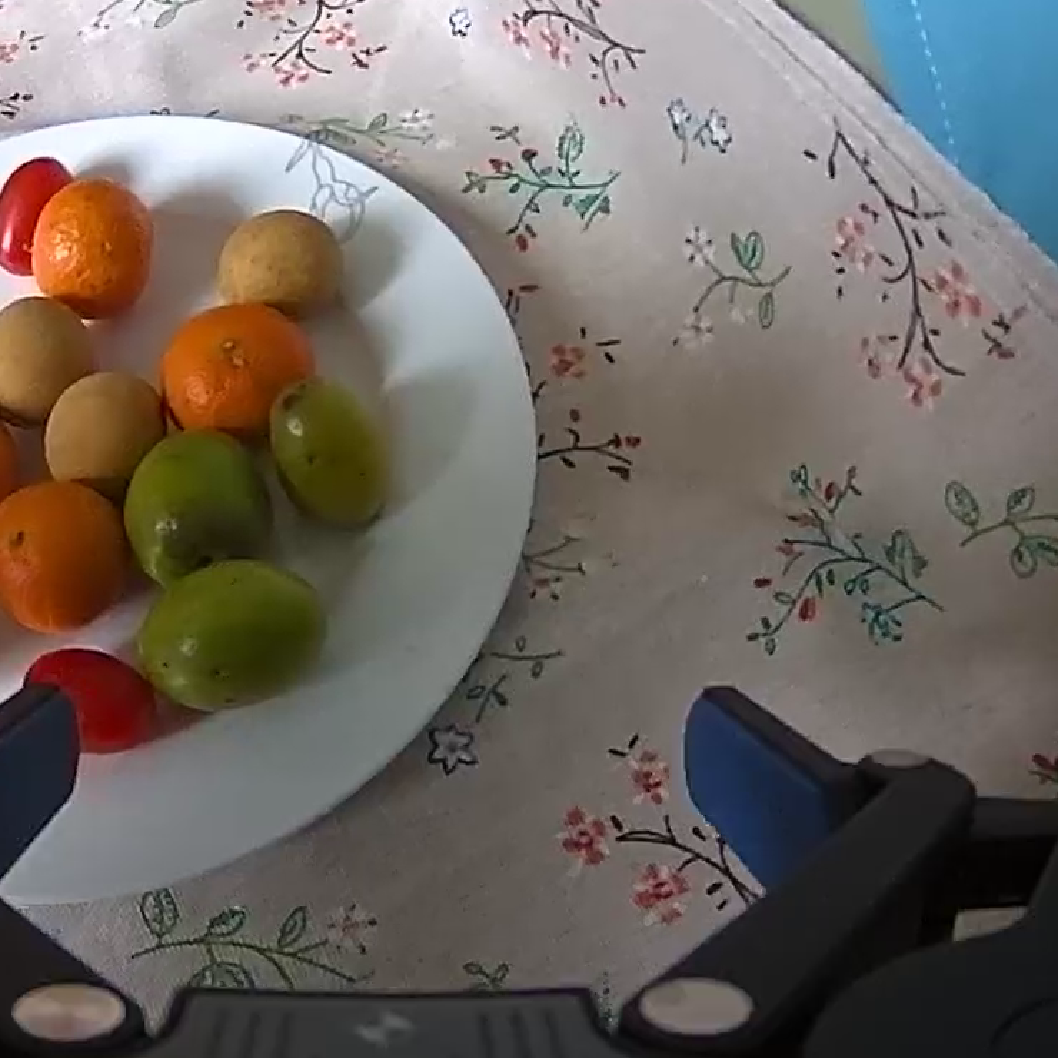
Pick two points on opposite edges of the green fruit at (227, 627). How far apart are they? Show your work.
Actual size ≈ 2.6 cm
Edges: (211, 566), (248, 703)
Apparent size = √((248 − 211)² + (703 − 566)²) = 142 px
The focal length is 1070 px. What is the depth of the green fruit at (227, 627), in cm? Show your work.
Distance from the camera = focal length × actual size ÷ apparent size = 1070 × 2.6 ÷ 142 = 19.6 cm
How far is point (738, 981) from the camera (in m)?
0.06
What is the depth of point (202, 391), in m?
0.22
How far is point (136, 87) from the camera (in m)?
0.31
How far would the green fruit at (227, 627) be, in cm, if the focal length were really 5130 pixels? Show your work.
Distance from the camera = focal length × actual size ÷ apparent size = 5130 × 2.6 ÷ 142 = 93.9 cm
